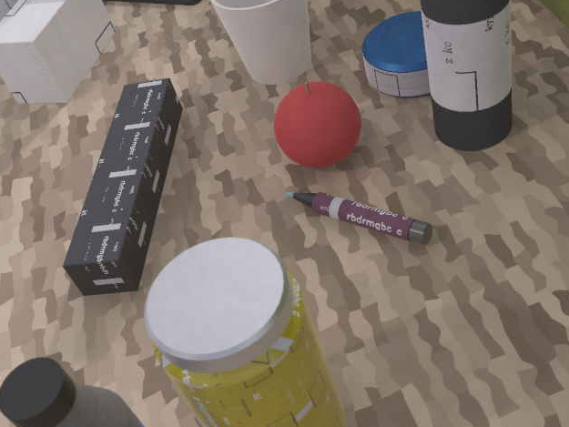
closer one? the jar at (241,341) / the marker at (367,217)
jar
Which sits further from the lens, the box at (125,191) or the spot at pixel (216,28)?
spot at pixel (216,28)
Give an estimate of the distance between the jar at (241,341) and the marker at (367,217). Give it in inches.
9.0
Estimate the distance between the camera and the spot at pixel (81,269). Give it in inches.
21.0
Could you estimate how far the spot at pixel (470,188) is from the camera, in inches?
21.3
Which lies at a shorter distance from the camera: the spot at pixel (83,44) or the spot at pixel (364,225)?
spot at pixel (364,225)
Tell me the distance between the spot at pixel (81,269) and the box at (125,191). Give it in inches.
2.9
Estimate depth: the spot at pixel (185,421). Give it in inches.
18.3
